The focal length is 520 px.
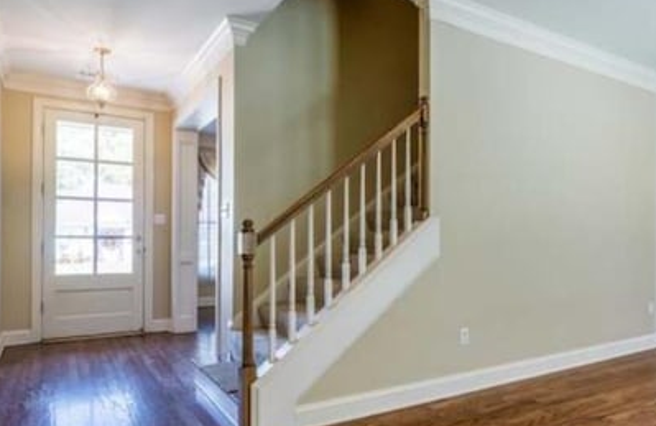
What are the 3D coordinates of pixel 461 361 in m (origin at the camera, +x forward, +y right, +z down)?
(3.57, 0.96, 1.06)

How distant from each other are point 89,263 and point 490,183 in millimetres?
4414

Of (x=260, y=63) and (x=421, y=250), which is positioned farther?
(x=260, y=63)

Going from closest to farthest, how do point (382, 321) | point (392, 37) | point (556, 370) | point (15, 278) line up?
point (382, 321)
point (556, 370)
point (392, 37)
point (15, 278)

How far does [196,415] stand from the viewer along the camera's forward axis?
333 cm

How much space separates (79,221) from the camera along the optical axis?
19.5 ft

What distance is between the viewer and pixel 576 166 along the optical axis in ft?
14.0

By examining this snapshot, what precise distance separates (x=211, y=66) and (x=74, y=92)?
2.06 meters

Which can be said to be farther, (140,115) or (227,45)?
(140,115)

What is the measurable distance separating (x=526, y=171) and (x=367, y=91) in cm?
159

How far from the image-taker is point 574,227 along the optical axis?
4.21 metres

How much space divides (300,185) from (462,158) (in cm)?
138

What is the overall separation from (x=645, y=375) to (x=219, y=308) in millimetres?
3465

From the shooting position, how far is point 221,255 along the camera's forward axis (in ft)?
14.0

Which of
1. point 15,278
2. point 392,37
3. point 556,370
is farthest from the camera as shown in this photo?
point 15,278

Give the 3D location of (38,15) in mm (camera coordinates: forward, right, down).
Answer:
(4175, -2055, -1423)

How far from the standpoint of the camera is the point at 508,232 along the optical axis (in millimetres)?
3845

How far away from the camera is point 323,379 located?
3.07 m

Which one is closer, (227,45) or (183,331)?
(227,45)

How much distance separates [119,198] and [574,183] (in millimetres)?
4774

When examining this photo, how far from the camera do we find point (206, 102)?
4957 mm

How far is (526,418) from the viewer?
9.78 feet

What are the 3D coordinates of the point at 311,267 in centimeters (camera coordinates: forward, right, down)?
(310, -8, 32)
